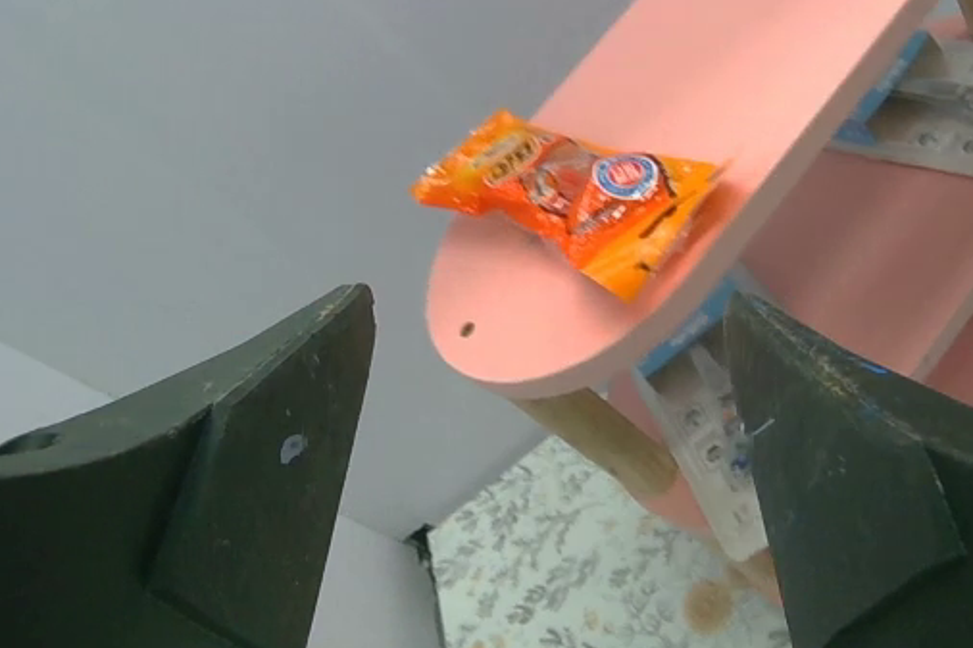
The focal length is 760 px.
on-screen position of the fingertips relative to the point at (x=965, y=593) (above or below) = Above
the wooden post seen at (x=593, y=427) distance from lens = 38 centimetres
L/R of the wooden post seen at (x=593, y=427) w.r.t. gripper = Right
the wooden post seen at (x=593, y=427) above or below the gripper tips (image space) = Below
